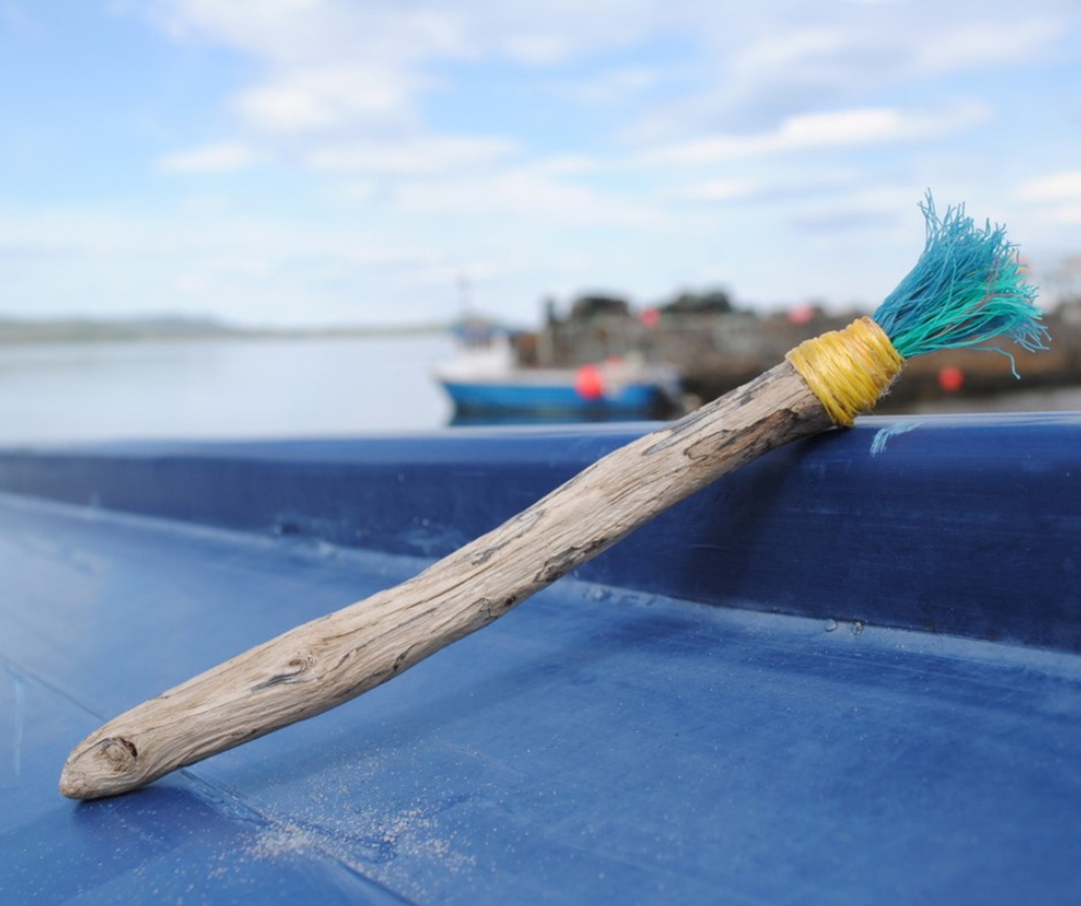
| the yellow wrapped cord aperture needed (mm) | 24 |
| the frayed rope bristle seen at (961, 292) aperture needed (mm) | 40 |
| the driftwood paintbrush actual length (mm) | 274 |
